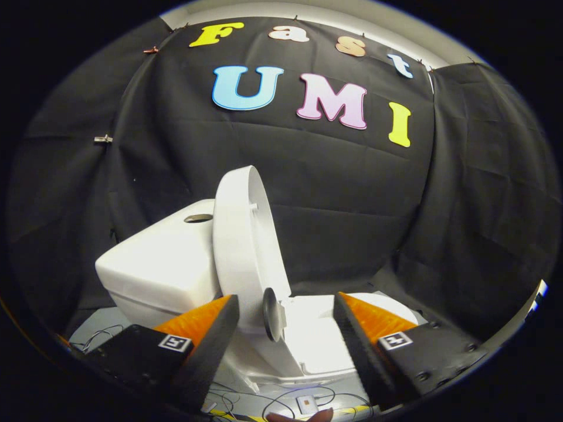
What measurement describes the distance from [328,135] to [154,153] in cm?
82.8

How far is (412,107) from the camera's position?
0.811m

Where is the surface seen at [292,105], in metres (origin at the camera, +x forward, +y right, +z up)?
(0.745, 0.044, 0.547)

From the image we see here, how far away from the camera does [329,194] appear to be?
2.835 ft

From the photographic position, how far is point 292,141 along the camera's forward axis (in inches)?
30.84

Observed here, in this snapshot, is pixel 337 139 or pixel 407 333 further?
pixel 337 139

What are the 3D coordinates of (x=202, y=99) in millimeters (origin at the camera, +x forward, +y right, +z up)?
(685, -368, 589)

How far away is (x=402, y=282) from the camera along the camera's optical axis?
101.8 cm

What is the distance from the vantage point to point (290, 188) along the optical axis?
32.86 inches

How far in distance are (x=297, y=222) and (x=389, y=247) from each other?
0.644 m

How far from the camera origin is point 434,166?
2.890 feet

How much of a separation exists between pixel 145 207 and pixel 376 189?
121.3cm

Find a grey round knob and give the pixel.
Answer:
[273, 314]

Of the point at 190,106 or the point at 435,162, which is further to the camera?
the point at 435,162

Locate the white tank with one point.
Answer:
(159, 272)

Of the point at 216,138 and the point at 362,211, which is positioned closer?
the point at 216,138

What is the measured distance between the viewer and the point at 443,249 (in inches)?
31.20

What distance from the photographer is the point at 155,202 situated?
81.8 cm

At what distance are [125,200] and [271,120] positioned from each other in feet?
2.937
